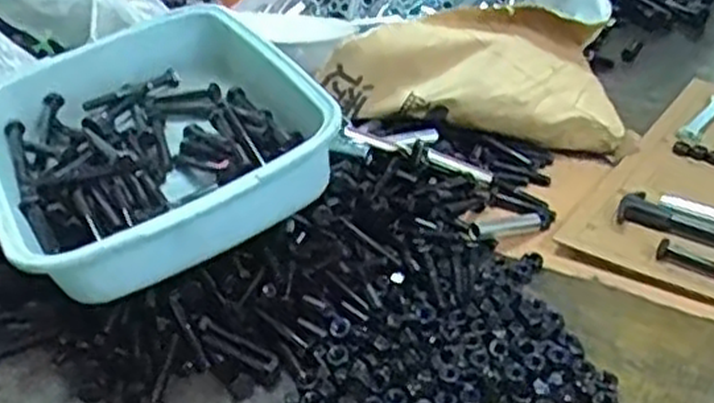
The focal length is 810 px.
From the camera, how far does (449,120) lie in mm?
784

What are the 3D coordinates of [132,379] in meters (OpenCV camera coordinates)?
(-0.152, 0.121, 0.557)

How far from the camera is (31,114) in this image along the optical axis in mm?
732

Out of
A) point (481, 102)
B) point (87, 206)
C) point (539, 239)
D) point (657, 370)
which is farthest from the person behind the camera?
point (481, 102)

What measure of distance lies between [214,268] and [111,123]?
20.0cm

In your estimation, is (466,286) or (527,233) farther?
(527,233)

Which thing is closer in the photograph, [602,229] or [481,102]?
[602,229]

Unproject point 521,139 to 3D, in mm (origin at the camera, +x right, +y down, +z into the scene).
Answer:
(163, -61, 793)

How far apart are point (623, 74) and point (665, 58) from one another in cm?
5.6

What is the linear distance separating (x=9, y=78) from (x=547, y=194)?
0.491 m

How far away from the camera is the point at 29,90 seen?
733mm

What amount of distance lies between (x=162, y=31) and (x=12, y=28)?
14.41 inches

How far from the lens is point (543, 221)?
2.248ft

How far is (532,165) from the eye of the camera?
0.770 meters

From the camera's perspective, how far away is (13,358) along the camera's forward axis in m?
0.602

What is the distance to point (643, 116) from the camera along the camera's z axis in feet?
2.987

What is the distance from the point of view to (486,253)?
2.121 feet

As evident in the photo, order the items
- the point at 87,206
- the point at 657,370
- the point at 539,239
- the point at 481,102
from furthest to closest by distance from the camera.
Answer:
the point at 481,102 > the point at 539,239 > the point at 87,206 > the point at 657,370

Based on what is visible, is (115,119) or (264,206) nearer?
(264,206)

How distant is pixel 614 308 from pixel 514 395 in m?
0.128

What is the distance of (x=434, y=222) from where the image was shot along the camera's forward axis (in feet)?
2.202

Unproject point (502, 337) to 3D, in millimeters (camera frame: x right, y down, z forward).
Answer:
(100, 94, 557)

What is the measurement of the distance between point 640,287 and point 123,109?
0.468m
